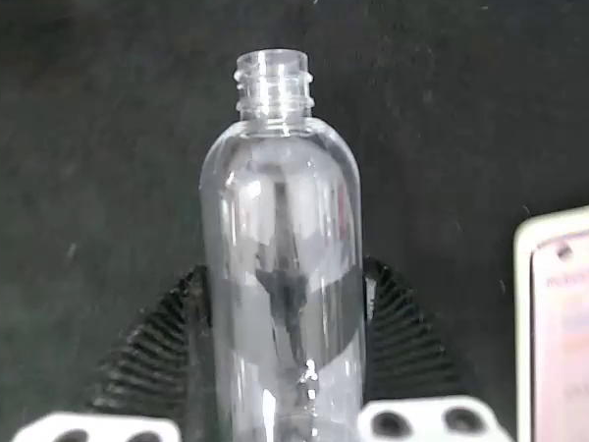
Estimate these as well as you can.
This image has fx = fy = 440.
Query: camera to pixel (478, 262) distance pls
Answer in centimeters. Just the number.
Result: 15.5
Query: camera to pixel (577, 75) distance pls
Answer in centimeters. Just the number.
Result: 13.9
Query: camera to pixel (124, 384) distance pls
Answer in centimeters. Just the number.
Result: 8.8
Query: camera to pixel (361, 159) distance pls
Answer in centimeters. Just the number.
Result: 14.2
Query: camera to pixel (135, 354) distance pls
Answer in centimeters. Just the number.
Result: 9.5
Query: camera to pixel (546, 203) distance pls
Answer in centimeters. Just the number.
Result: 15.0
